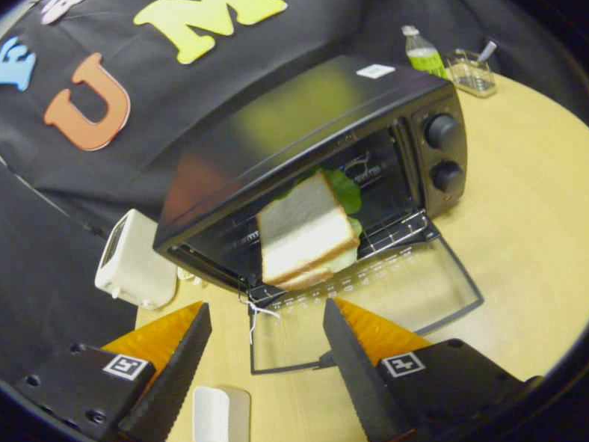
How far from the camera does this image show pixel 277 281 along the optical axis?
24.6cm

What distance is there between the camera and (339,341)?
0.368 ft

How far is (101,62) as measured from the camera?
1.199ft

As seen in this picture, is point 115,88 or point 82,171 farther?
point 82,171

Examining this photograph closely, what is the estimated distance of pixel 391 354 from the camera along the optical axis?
82mm

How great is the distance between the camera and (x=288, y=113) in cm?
23.9

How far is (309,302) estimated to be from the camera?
311 millimetres

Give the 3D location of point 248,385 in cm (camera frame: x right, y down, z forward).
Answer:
(-5.4, 26.5, 25.3)

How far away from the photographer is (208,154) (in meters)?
0.286

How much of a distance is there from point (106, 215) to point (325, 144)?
875mm

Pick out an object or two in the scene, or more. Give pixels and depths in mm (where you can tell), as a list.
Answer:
- small white dish (222, 419)
- black toaster oven (299, 125): 208 mm
- green bottle (424, 51)
- wire rack (407, 229)
- clear container (472, 75)
- wooden table (531, 237)

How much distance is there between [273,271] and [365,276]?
0.413 ft

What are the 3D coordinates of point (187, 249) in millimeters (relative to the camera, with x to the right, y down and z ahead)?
(-117, 37, 248)

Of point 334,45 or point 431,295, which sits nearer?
point 431,295

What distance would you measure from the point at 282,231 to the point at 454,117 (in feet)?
0.758

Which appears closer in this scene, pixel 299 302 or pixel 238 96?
pixel 299 302

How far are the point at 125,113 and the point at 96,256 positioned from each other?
24.38 inches

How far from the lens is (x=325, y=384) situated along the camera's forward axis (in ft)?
0.719
